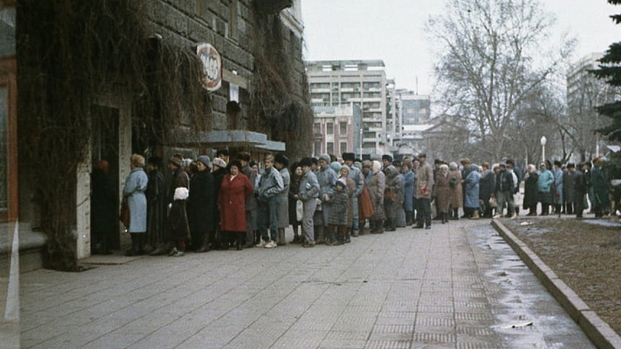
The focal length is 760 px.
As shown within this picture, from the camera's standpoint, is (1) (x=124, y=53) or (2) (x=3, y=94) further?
(1) (x=124, y=53)

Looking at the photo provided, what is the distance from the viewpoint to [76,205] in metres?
12.7

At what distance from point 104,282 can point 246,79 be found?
451 inches

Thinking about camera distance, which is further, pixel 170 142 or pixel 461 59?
pixel 461 59

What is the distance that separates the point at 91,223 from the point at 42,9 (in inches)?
168

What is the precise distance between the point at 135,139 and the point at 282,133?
346 inches

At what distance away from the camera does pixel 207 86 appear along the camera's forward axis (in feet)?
55.2

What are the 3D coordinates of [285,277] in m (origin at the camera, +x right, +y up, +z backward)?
(-0.36, -1.50, -11.09)

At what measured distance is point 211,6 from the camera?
18750 mm

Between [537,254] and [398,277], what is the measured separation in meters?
3.12

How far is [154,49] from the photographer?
14.4 metres

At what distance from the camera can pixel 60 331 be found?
24.7 ft

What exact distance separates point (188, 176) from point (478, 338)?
924 centimetres

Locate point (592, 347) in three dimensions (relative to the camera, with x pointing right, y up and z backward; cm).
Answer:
(251, -154, -675)

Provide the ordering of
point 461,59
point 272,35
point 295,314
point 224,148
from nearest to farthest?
point 295,314 → point 224,148 → point 272,35 → point 461,59

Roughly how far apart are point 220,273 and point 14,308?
3.48m

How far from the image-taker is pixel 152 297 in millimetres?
9457

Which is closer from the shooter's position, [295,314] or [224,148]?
[295,314]

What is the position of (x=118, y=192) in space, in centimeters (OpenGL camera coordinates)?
(-377, -35, -1501)

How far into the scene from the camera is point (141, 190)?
13.7 m

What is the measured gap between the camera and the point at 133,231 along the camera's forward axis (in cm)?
1369

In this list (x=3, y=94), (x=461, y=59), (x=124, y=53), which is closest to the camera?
(x=3, y=94)

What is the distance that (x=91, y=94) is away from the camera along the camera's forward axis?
1213cm
